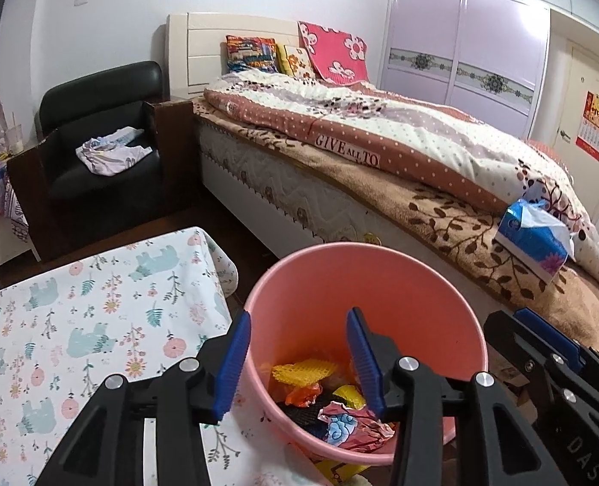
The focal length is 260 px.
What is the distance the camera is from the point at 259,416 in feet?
0.536

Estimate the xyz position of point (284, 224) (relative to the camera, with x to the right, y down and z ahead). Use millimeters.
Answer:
(-45, -55, 785)

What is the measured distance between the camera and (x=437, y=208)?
0.437 m

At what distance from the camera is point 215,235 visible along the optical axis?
112.4 cm

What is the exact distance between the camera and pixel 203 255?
0.300 m

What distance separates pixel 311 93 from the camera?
0.890m

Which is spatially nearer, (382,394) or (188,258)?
(382,394)

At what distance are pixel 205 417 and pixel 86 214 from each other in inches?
47.79

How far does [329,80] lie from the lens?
169.6 centimetres

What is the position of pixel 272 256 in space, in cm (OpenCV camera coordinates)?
(-10.5, 5.3, 102.9)

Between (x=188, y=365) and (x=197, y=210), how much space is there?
1296 millimetres

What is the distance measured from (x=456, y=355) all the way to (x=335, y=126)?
556 mm

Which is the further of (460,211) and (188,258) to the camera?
(460,211)

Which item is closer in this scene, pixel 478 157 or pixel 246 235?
pixel 478 157

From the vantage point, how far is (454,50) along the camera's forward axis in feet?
5.717

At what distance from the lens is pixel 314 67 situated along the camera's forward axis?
1.698 m

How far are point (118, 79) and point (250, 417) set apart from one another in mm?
1730

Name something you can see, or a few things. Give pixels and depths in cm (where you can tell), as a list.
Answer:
- floral animal-print cloth (67, 322)
- blue tissue pack (534, 241)
- black armchair (101, 130): 104.1 cm
- orange wrapper (302, 396): 29.8 cm
- pink bucket (388, 284): 29.3 cm
- bed (388, 164): 50.8 cm
